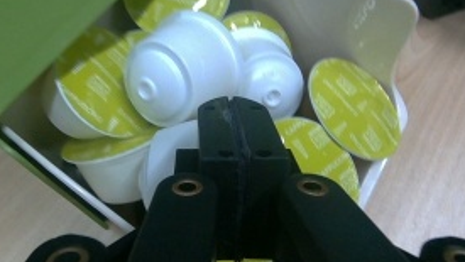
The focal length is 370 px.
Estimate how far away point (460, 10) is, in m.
0.261
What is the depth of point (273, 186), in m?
0.083
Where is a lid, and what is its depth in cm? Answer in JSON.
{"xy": [354, 109], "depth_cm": 17.1}
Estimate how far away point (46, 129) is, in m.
0.169
